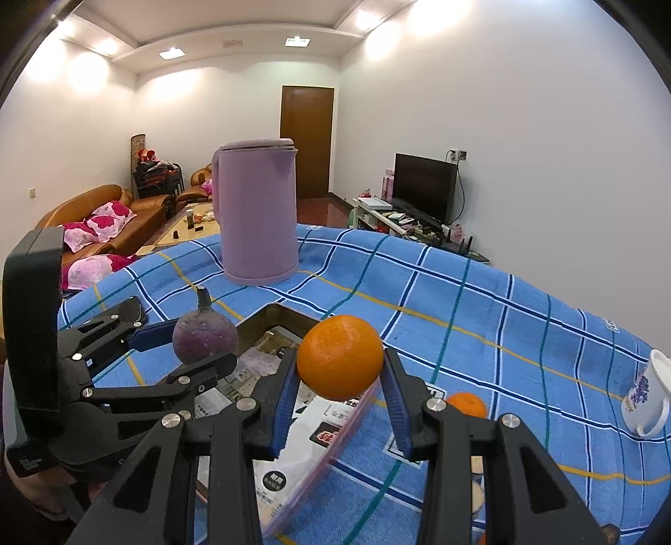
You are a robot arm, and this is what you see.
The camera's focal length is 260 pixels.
Prompt: What's the distance from my viewpoint to point (x=511, y=248)?
[1] 128.3cm
[2] 275.1cm
Response: [1] 128.3cm

Prompt: I'm wondering how far point (x=507, y=399) is from point (x=379, y=174).
[1] 288.7cm
[2] 182.0cm
Response: [1] 288.7cm

Prompt: Quick one: depth of point (x=204, y=201)?
[1] 282.0cm
[2] 44.2cm
[3] 152.0cm
[4] 82.0cm
Response: [1] 282.0cm

